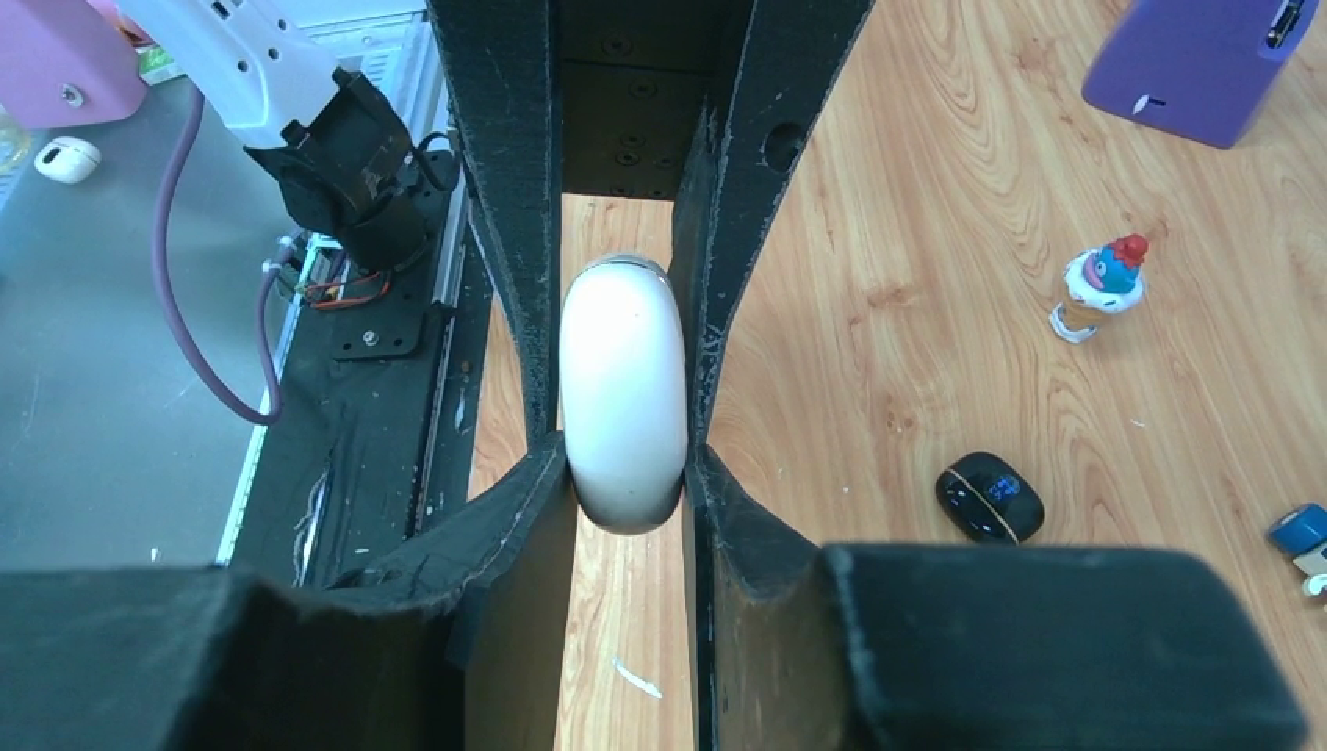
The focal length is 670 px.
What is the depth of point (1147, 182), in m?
0.468
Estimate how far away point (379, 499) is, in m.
0.439
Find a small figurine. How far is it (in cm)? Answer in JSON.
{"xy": [1104, 274], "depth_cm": 37.3}
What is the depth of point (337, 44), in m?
0.679
